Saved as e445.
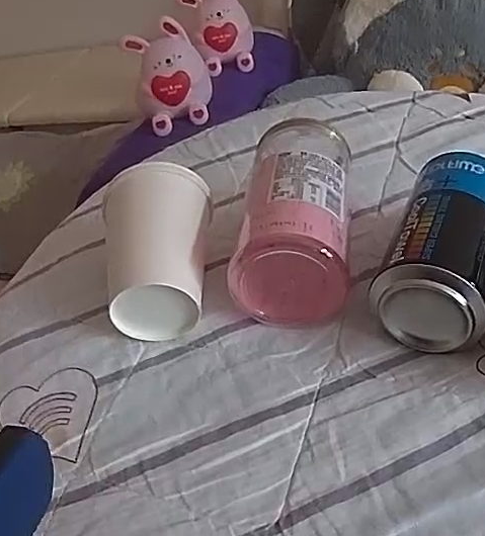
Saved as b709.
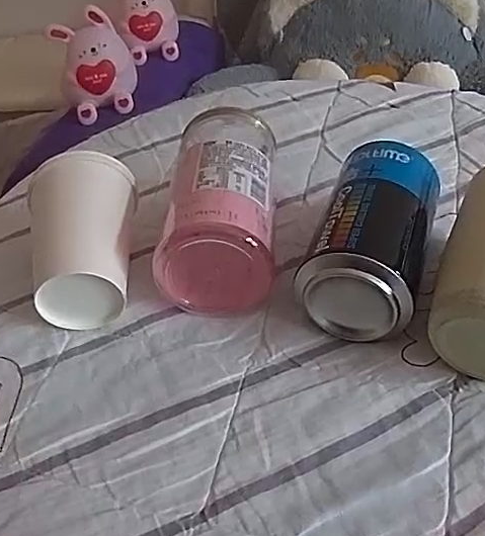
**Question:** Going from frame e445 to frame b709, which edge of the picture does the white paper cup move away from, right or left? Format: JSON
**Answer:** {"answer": "right"}

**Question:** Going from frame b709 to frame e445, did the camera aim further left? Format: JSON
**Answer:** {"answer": "yes"}

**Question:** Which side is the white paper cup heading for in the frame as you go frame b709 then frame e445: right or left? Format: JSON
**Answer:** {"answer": "right"}

